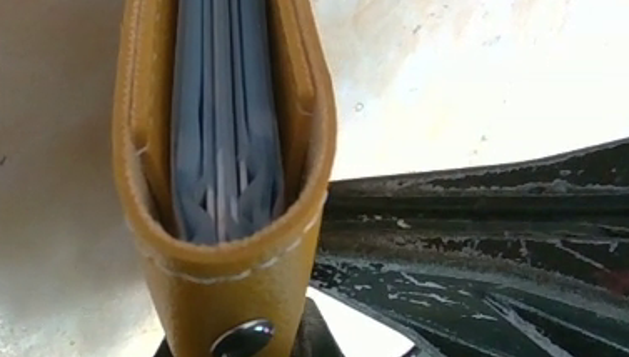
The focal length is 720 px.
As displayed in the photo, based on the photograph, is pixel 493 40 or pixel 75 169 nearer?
pixel 75 169

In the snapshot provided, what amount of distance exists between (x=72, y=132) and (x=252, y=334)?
0.071 metres

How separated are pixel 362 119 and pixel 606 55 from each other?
0.687 ft

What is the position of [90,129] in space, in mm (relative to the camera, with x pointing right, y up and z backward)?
(-41, 9, -129)

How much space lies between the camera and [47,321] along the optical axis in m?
0.139

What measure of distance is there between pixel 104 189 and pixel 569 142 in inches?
11.64

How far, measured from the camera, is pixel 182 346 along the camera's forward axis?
0.073 meters

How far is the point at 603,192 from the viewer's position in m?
0.107

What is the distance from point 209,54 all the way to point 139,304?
0.092 m

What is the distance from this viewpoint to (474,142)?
11.01 inches

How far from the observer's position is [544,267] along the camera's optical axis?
104 mm

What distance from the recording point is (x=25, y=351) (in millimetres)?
137

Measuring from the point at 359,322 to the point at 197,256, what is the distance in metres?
0.210

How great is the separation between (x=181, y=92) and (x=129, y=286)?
87 mm

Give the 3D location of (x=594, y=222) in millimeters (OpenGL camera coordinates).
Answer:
(40, -7, -107)

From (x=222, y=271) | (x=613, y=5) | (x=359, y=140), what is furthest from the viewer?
(x=613, y=5)

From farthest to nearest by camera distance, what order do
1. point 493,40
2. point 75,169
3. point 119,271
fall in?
point 493,40
point 119,271
point 75,169

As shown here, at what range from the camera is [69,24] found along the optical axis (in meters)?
0.117

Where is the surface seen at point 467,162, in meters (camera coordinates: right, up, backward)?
(0.058, 0.006, -0.281)

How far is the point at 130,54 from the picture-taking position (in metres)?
0.073

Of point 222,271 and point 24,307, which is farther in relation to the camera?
point 24,307

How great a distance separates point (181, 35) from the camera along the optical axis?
8.4cm

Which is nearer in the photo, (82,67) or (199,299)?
(199,299)
